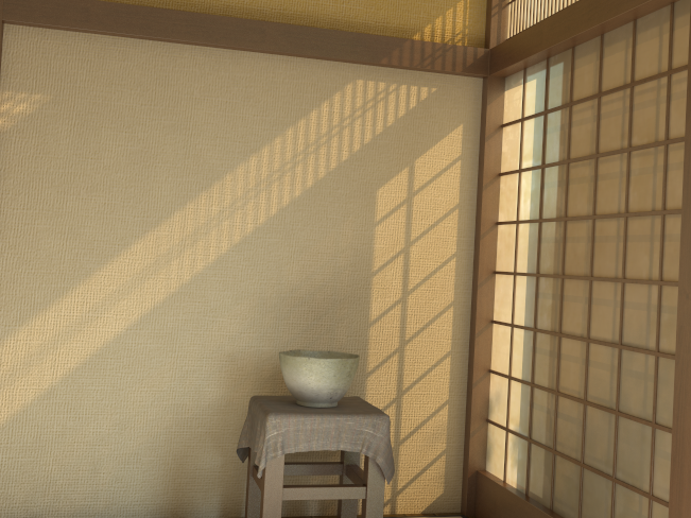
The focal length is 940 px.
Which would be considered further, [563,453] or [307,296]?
[307,296]

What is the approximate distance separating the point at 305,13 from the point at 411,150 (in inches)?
33.6

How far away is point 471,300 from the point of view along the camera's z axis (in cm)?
481

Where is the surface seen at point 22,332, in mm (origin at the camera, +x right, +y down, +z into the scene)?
(-1447, 330, 4327)

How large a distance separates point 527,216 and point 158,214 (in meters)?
1.73

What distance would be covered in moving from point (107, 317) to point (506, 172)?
2.04 metres

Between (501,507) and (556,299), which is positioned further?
(501,507)

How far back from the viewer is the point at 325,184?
4636 millimetres

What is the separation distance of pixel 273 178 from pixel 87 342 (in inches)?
45.1

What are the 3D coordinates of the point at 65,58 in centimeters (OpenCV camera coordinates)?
(-128, -92, 435)

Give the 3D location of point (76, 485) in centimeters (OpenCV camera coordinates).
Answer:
(-122, 103, 439)

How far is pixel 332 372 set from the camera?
160 inches

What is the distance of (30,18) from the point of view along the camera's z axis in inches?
167

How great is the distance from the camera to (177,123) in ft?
14.7

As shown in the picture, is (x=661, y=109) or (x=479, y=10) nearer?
(x=661, y=109)

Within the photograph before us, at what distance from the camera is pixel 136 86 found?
443cm

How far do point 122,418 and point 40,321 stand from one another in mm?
580

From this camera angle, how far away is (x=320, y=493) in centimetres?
399

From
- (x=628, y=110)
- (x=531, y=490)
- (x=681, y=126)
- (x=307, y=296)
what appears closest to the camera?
(x=681, y=126)

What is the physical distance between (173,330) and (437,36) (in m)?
1.97

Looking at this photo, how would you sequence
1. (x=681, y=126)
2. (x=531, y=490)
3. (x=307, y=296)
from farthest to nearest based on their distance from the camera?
1. (x=307, y=296)
2. (x=531, y=490)
3. (x=681, y=126)

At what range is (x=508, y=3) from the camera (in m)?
4.76

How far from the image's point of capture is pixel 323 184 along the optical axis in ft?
15.2
